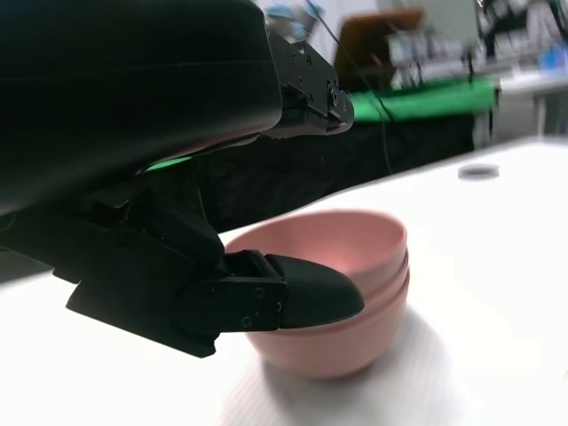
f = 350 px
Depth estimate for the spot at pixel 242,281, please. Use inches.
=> 4.1
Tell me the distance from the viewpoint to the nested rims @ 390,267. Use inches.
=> 7.6
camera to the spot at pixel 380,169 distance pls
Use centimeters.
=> 89.9
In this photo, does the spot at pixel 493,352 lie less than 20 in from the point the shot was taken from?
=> yes
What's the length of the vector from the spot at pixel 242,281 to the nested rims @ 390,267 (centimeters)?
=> 11.2
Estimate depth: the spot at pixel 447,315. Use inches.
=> 10.2
